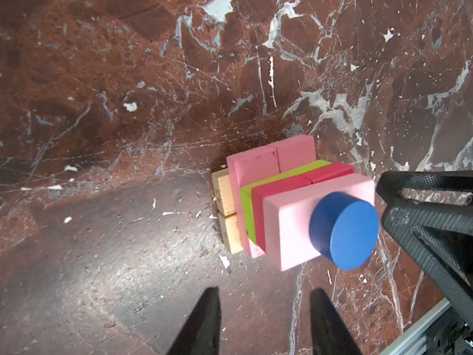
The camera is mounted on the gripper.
Input: Starting from the centre of the picture, which direction leads toward the blue disc, left or right?
Output: right
Input: Measuring sideways from the blue disc, which edge of the frame, left or right, could a ruler reach only in the longest distance?
Output: left
